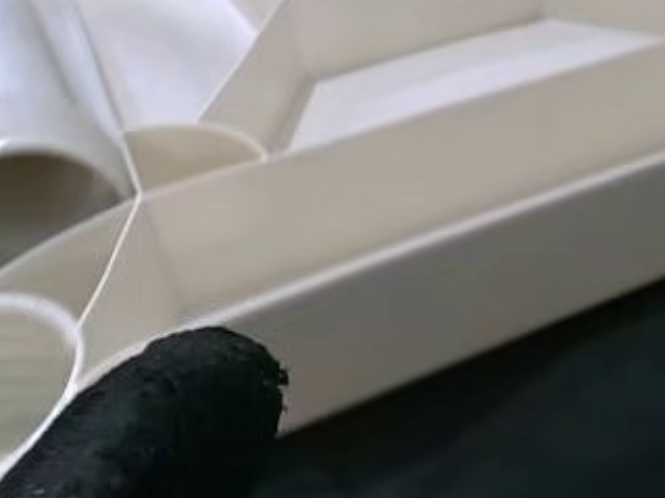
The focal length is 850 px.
From the viewpoint of this photo, the upturned tabletop seen at (x=482, y=163) is 20.6 cm away.
Ranking the loose leg seen at (x=13, y=130) and point (x=436, y=265) by depth, the farther comes out as the loose leg seen at (x=13, y=130).
Point (x=205, y=226) sits 19.1 cm from the camera.
